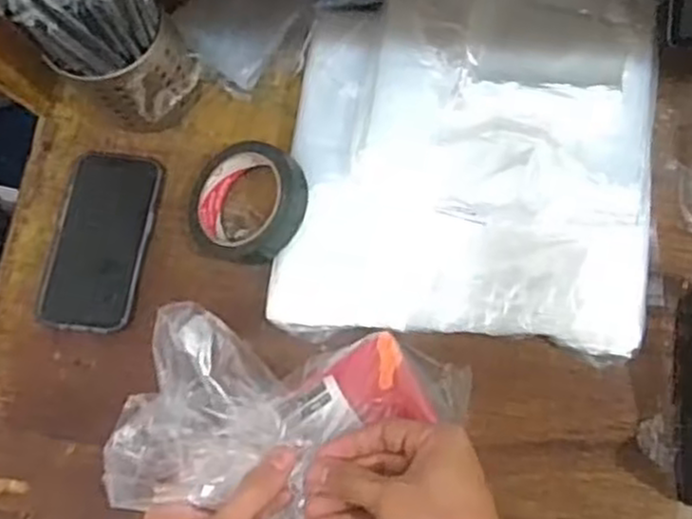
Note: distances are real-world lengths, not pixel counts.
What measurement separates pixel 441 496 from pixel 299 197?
27.4 cm

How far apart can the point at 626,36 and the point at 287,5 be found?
0.311 m

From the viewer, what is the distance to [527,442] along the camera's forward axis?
0.632m

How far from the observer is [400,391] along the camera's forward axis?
57.7cm

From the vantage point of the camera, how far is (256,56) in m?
0.689

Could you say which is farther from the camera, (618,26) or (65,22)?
(618,26)

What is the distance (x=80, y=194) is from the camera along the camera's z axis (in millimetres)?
708

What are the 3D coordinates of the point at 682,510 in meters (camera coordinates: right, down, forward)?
(0.273, 0.203, 0.597)

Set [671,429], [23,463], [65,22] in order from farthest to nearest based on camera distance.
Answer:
[23,463]
[671,429]
[65,22]

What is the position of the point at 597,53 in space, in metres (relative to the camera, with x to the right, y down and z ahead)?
(0.221, -0.180, 0.615)

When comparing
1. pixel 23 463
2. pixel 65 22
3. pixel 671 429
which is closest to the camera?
pixel 65 22

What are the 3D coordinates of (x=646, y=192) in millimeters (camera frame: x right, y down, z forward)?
(255, -56, 600)

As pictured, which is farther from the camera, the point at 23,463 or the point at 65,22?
the point at 23,463

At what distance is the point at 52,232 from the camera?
2.308 ft

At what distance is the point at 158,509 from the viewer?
0.513m

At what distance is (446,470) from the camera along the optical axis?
48.1 cm

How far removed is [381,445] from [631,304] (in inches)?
9.60

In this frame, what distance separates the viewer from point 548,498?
620mm

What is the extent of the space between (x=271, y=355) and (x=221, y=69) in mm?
258

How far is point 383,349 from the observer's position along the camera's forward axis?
583 mm

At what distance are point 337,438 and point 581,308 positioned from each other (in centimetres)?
22.7

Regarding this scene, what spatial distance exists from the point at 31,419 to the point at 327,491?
0.287m
